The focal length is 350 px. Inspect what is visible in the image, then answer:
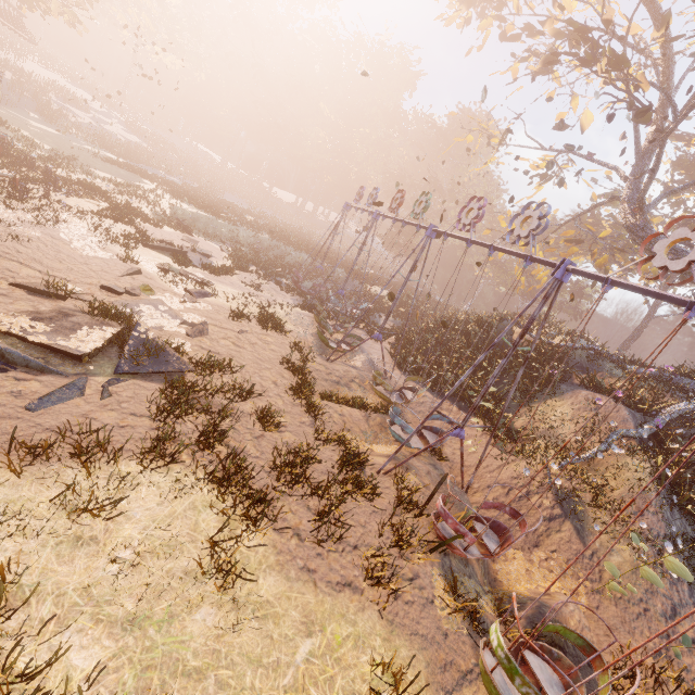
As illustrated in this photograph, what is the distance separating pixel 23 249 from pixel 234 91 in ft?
293

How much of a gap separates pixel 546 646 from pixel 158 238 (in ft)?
71.4

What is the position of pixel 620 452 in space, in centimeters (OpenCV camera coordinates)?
(903, 347, 1149)

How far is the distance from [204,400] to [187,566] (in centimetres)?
400

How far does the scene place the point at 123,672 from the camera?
3.60 meters

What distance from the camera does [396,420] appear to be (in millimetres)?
10008

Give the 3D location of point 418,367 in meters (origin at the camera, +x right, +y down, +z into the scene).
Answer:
(3.42, 0.97, 16.72)

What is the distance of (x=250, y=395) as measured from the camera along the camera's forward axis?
29.4 ft

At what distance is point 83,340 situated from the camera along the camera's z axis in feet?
25.3

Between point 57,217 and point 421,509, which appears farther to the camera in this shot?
point 57,217

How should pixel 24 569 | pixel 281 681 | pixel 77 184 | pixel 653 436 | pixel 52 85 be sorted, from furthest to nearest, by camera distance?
1. pixel 52 85
2. pixel 77 184
3. pixel 653 436
4. pixel 281 681
5. pixel 24 569

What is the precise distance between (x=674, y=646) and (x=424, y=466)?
249 inches

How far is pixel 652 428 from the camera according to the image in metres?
13.3

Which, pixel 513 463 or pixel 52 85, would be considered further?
pixel 52 85

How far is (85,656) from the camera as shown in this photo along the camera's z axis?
11.7 ft

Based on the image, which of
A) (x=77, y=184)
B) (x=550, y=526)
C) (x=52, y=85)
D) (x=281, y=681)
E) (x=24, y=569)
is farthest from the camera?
(x=52, y=85)

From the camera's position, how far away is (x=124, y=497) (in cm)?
497

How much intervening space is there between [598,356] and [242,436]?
17.4 metres

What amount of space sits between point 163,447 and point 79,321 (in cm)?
471

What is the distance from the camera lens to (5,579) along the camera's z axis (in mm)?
3730

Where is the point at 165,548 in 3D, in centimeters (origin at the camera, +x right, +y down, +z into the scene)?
(-254, 281, 485)

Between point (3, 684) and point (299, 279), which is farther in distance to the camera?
point (299, 279)

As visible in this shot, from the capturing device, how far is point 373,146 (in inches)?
2709
